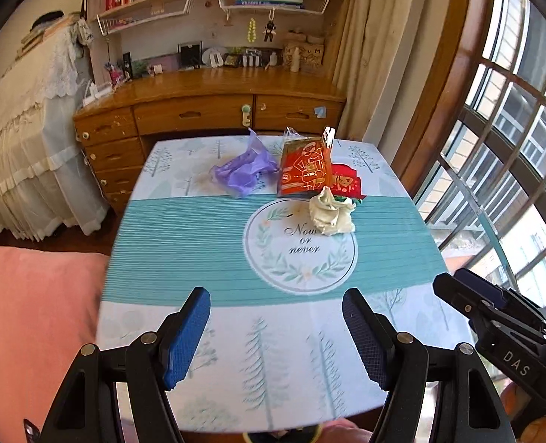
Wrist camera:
Is the camera more than 10 inches away from the spot at (199, 283)? (yes/no)
Answer: yes
depth of the spot at (416, 94)
Answer: approx. 22.1 inches
Please determine whether the spot at (209, 87) is closer to the camera than the spot at (436, 315). (yes/no)
Answer: no
